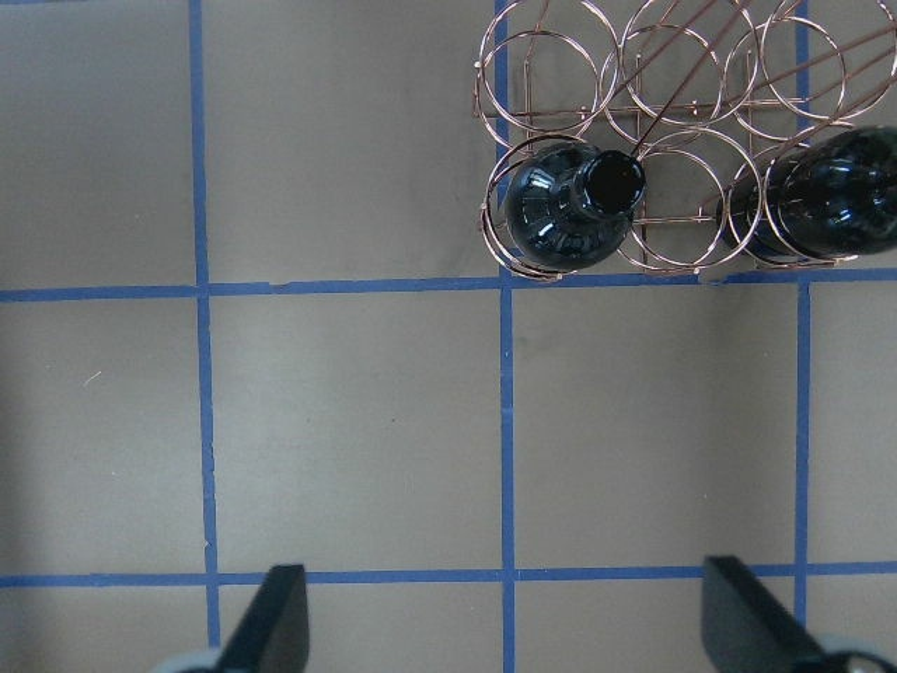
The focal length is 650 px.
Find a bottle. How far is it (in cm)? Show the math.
Position in the image: (555, 216)
Opposite edges: (544, 267), (593, 146)
Size in the image = √((593 − 544)² + (267 − 146)²) = 131 px
Actual size ≈ 7.0 cm
Depth = focal length × actual size / size in the image = 650 × 7.0 / 131 = 34.7 cm
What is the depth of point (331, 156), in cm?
51.6
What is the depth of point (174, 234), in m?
0.521
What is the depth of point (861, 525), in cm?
52.6
